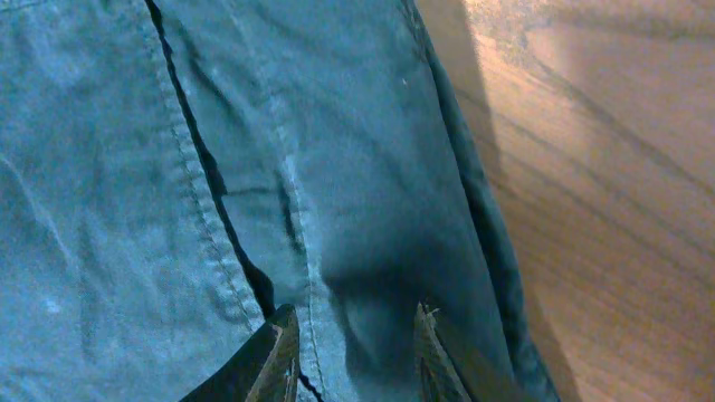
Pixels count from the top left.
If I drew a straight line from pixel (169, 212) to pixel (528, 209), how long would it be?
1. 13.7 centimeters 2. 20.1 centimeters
1. 13.7 centimeters
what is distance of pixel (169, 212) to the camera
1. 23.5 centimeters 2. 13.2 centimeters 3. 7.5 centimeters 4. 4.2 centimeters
2. 13.2 centimeters
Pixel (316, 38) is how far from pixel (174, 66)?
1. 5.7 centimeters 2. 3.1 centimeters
1. 5.7 centimeters
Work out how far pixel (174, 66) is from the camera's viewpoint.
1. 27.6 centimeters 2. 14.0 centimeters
2. 14.0 centimeters
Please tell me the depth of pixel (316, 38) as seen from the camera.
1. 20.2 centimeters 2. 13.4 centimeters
2. 13.4 centimeters
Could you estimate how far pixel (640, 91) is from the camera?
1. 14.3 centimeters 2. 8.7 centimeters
1. 14.3 centimeters
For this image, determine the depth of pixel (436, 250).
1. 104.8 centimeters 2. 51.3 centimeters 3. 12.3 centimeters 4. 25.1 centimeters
3. 12.3 centimeters
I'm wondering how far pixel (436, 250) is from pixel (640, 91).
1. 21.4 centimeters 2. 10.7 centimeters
2. 10.7 centimeters
